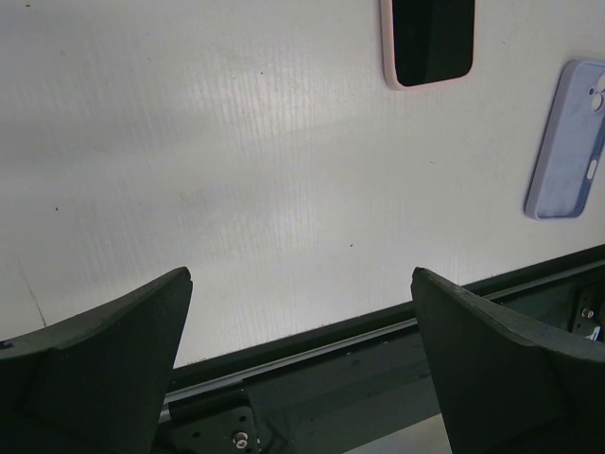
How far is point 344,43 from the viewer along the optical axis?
0.253 m

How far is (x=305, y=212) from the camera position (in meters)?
0.286

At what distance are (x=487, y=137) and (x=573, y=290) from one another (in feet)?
0.846

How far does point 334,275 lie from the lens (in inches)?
12.46

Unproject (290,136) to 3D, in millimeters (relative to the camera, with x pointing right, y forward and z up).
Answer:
(-10, 262, 68)

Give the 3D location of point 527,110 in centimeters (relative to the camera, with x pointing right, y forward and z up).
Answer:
(20.1, 33.0, 11.0)

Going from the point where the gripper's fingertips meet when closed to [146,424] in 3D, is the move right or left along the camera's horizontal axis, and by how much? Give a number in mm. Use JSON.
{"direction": "left", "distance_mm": 45}

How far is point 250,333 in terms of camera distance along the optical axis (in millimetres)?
307

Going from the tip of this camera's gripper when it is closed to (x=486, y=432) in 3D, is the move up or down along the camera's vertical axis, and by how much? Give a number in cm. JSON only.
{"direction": "down", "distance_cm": 3.1}

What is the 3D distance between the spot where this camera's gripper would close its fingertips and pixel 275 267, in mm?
146

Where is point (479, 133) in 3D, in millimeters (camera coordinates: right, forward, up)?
(152, 320, 86)

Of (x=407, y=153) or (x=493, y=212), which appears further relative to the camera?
(x=493, y=212)

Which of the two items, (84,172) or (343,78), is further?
(343,78)

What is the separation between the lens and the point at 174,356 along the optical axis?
0.130m

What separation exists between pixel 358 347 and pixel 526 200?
0.729 ft

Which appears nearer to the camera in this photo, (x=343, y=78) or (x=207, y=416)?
(x=343, y=78)

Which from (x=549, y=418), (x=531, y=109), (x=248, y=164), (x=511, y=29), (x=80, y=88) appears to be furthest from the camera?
(x=531, y=109)

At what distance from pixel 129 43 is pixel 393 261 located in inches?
10.11

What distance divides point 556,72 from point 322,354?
32.9 centimetres

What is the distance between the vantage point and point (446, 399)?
0.373ft

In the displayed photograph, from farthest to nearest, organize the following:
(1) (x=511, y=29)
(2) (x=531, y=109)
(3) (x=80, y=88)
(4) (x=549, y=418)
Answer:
(2) (x=531, y=109), (1) (x=511, y=29), (3) (x=80, y=88), (4) (x=549, y=418)

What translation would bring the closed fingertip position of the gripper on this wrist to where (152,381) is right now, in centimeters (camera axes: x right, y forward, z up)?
(-4.4, -3.8, -2.8)

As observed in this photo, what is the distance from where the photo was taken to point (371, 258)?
0.324 metres

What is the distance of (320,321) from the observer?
32.8cm

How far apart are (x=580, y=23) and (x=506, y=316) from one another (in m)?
0.356

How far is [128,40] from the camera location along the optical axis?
8.24 inches

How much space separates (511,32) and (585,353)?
12.55 inches
